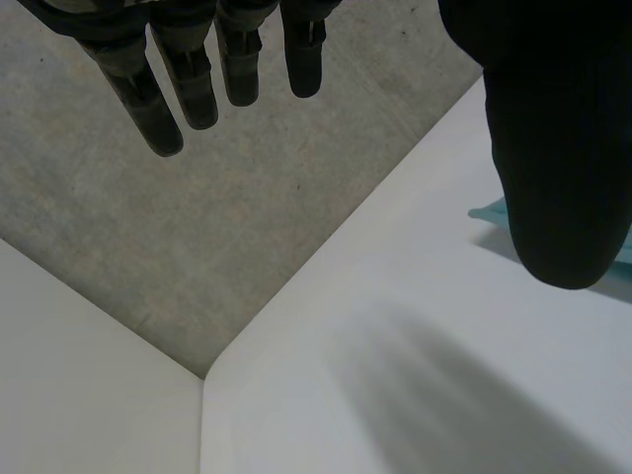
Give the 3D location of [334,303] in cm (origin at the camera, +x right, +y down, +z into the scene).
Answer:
(2.3, 8.4, 51.2)

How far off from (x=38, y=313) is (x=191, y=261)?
0.712 ft

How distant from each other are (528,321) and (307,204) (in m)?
0.423

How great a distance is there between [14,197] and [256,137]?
1.183 feet

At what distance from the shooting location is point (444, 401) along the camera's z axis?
11.80 inches

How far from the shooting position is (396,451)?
294mm

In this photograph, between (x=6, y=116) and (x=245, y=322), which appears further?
(x=245, y=322)

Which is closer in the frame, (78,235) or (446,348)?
(446,348)

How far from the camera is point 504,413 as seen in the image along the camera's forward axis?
263mm

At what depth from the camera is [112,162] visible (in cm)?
57.5

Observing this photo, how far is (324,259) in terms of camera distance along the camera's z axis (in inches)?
24.96

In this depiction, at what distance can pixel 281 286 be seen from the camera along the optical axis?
0.680m

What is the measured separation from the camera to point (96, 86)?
0.549m

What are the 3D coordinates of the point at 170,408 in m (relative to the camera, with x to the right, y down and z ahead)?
(-0.202, 0.231, 0.530)

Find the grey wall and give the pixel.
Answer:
(248,227)

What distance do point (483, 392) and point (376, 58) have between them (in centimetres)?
54.7

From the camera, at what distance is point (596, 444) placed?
0.218m

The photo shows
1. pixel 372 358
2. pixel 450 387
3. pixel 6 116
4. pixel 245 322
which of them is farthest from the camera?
pixel 245 322
